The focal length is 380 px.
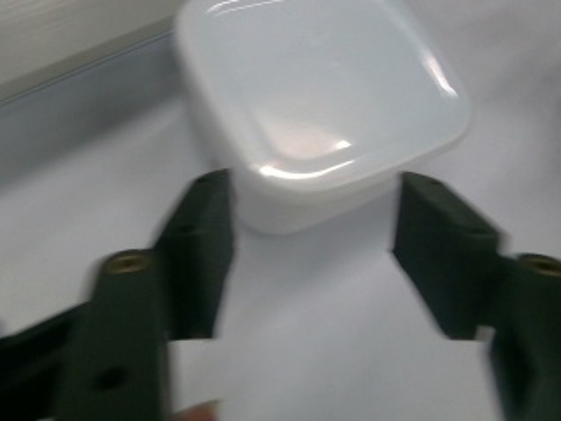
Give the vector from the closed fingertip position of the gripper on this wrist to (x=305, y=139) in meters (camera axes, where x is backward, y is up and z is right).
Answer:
(-0.041, 0.030, -0.002)

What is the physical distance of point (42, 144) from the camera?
0.195 metres

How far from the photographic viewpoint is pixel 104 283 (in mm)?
71

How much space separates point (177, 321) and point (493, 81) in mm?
306

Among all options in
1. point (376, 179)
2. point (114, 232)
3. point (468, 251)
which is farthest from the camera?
point (114, 232)

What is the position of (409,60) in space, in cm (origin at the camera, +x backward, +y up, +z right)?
(-18.5, 7.4, 6.3)

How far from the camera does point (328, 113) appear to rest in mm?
160

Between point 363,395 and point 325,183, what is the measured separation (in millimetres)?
106

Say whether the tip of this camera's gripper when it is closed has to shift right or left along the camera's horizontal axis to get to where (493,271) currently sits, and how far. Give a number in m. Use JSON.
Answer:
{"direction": "right", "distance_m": 0.032}

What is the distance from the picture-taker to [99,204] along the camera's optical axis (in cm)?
19.0

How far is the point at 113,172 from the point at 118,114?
36 mm

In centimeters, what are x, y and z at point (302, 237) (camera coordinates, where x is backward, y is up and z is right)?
(-20.5, -1.5, 1.2)

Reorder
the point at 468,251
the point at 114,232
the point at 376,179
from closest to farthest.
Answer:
the point at 468,251 → the point at 376,179 → the point at 114,232

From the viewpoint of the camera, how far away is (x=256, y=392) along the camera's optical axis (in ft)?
0.559

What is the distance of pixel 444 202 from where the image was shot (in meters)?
0.092

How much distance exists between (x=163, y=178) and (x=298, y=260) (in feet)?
0.273

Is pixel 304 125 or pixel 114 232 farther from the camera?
pixel 114 232

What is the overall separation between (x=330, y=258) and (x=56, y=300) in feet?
0.429

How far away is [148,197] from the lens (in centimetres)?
19.6

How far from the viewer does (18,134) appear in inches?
7.68

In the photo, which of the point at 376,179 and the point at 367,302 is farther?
the point at 367,302

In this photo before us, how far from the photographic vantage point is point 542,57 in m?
0.317

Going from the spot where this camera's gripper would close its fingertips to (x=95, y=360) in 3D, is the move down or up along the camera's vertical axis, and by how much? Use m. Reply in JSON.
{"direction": "down", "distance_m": 0.019}

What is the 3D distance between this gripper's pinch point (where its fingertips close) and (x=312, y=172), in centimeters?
3.9

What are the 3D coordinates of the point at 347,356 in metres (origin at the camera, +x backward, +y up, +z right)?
(-0.185, -0.071, 0.033)

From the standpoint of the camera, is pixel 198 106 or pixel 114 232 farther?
pixel 114 232

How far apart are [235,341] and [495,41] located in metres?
0.314
